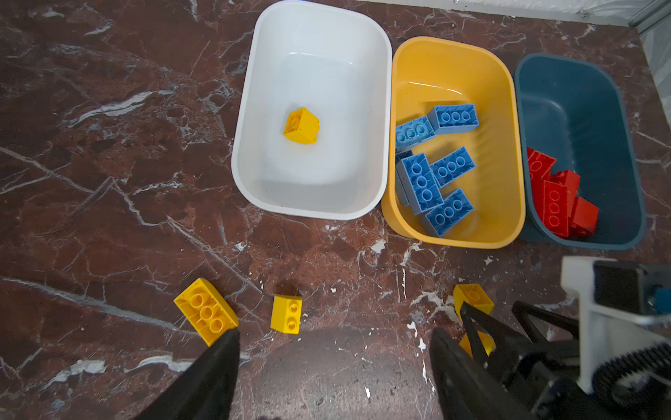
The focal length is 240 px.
What would the blue lego at (418, 180) measure tip to tip? Report lengths in inches.
Answer:
2.5 inches.
How wide is the blue lego at (418, 180), so I know how far to open the claw? Report lengths in inches.
Answer:
1.6 inches.
Could you tell me how far apart the blue lego at (418, 180) and the short yellow lego at (285, 321) really are? Report lengths in inches.
Answer:
8.5 inches.
